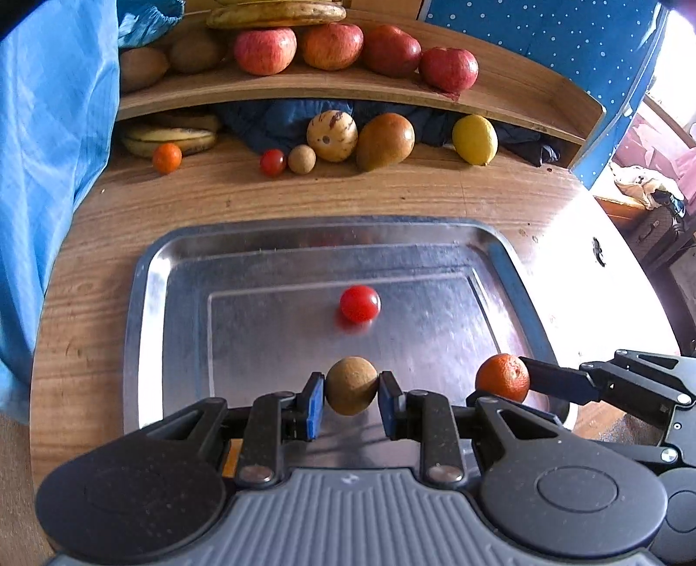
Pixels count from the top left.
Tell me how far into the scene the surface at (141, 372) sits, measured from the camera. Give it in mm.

157 mm

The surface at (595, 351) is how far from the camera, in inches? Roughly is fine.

10 in

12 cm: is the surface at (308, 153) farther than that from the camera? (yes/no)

Yes

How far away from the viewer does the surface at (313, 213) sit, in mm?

261 mm

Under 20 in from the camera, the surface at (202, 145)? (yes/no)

Yes

